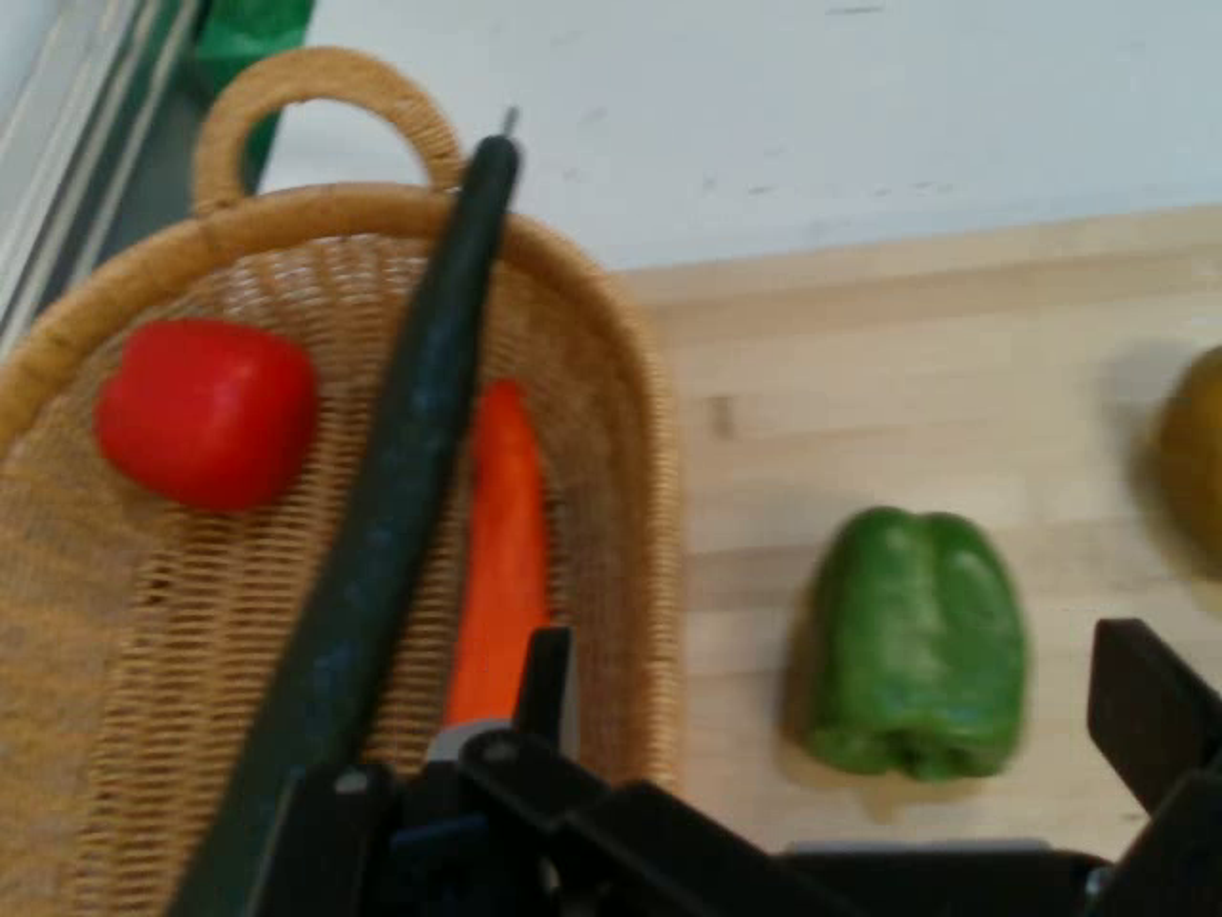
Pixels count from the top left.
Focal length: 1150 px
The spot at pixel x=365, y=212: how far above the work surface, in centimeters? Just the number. 8.5
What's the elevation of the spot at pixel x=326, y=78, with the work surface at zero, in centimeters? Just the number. 13.7
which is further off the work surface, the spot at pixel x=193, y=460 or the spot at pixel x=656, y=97 spot at pixel x=193, y=460
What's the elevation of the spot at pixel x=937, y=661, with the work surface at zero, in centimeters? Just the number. 5.8
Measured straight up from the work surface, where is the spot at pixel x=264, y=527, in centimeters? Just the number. 1.9
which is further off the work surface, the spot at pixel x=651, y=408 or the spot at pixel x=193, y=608 spot at pixel x=651, y=408
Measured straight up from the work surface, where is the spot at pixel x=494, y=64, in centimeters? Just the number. 0.0
